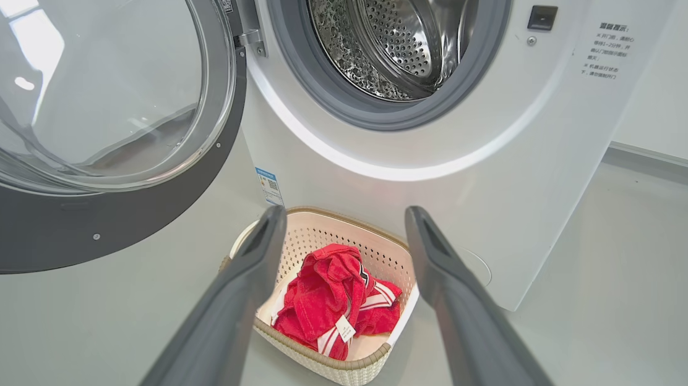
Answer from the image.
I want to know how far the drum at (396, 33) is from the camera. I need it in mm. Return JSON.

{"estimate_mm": 717}

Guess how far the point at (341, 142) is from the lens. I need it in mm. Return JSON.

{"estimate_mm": 520}

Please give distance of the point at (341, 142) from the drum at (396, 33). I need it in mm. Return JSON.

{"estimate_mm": 364}

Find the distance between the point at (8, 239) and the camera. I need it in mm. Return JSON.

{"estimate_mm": 315}

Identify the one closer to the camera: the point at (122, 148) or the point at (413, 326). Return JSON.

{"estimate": "point at (122, 148)"}

